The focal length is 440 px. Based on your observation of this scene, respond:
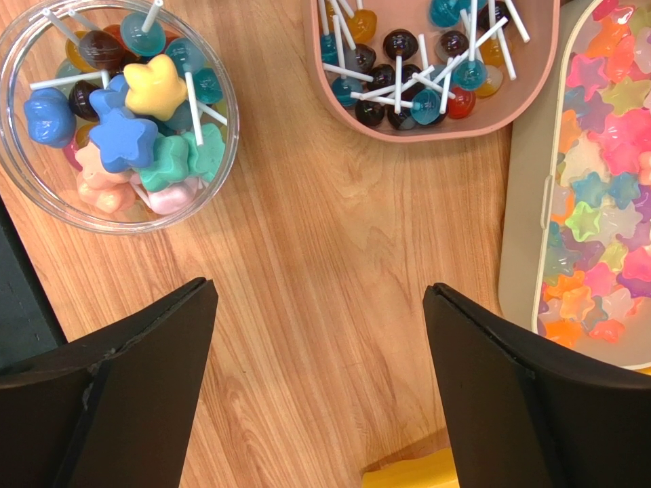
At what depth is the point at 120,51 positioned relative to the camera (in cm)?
16.1

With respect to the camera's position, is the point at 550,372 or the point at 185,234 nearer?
the point at 550,372

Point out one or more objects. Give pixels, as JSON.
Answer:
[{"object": "glass jar", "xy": [15, 178]}]

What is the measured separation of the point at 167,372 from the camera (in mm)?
106

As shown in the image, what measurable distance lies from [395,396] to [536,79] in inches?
7.58

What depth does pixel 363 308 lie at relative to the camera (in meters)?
0.252

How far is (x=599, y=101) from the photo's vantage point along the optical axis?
21.9cm

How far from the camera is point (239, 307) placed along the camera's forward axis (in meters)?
0.241

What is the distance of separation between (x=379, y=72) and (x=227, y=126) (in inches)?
3.04

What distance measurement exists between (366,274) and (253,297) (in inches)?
2.51

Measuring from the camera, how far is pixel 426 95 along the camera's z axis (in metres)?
0.198

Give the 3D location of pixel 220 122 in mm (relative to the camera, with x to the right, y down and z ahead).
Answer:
(-43, -50, 177)

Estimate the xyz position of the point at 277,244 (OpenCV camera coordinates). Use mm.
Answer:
(-26, 0, 234)

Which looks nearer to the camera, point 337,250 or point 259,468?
point 337,250

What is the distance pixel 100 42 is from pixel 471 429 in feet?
0.575

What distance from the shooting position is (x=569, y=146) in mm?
220

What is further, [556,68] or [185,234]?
[185,234]

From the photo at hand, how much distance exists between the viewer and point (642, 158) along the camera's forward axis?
232 millimetres
